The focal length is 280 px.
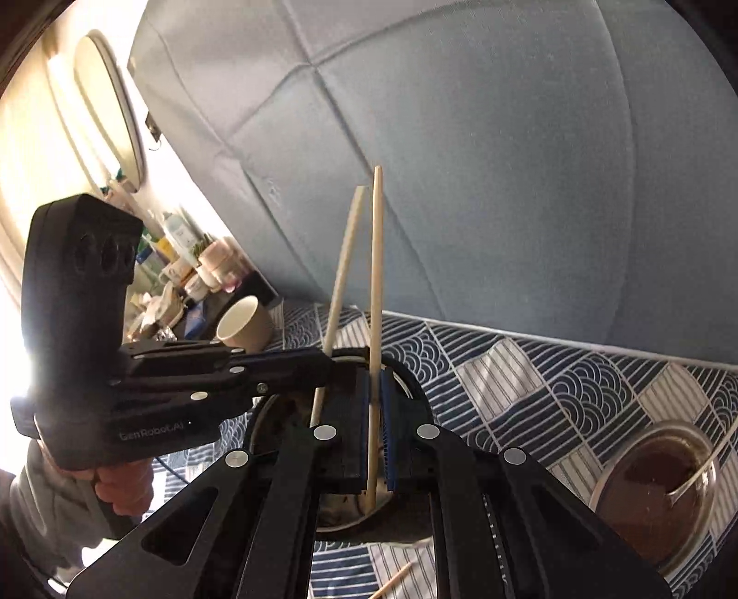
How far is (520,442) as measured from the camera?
0.210m

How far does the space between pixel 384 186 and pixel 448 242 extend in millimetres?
74

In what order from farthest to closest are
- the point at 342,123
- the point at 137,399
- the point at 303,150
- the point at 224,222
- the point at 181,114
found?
the point at 224,222
the point at 181,114
the point at 303,150
the point at 342,123
the point at 137,399

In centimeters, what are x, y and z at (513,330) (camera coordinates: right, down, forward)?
(16.1, 2.7, 28.7)

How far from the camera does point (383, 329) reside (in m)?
0.381

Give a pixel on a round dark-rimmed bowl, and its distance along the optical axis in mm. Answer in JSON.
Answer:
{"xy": [337, 528], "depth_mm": 90}

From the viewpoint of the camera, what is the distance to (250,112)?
0.224m

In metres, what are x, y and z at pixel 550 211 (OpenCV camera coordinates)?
(0.128, -0.067, 0.162)

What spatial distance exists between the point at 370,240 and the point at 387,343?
13.8 centimetres

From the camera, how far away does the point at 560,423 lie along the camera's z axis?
201 millimetres

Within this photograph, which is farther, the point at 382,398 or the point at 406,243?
the point at 406,243

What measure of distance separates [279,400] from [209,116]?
1.125 ft

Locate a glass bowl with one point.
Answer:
(660, 475)

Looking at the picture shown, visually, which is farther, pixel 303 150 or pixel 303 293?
pixel 303 293

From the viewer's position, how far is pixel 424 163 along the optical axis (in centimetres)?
19.1

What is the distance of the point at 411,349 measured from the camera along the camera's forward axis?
1.128ft

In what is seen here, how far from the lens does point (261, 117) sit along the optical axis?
8.84 inches

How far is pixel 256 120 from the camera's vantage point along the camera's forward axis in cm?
23.0

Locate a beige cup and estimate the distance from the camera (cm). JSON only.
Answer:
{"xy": [245, 329], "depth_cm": 42.5}

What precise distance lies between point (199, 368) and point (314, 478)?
0.110 m
